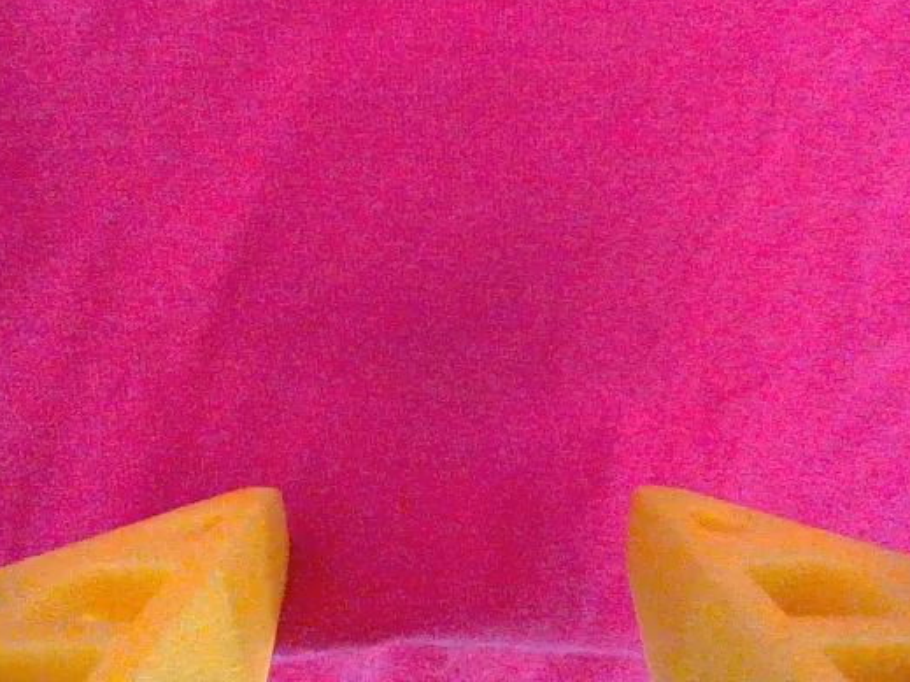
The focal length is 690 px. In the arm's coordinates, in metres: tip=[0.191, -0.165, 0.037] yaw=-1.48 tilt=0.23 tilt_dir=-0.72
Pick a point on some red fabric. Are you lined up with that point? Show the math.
Red fabric: pixel (455, 195)
Where the gripper would land: (434, 443)
Gap right in the picture ≈ 0.003 m
Gap up in the picture ≈ 0.041 m
Picture right, in the arm's axes = (cos(yaw), sin(yaw)) = (cos(-1.48), sin(-1.48)) = (0.091, -0.996)
Picture up, in the arm's axes = (-sin(yaw), cos(yaw)) = (0.996, 0.091)
Move = gap right × picture right + gap up × picture up = 0.003 × (0.091, -0.996) + 0.041 × (0.996, 0.091) = (0.041, 0.001) m
Goal = tip + move = (0.191, -0.165) + (0.041, 0.001) = (0.232, -0.164) m
Length of the move = √(0.041² + 0.001²) = 0.041 m
Lined up (within 0.02 m)? 0.041 ≥ 0.02, so no
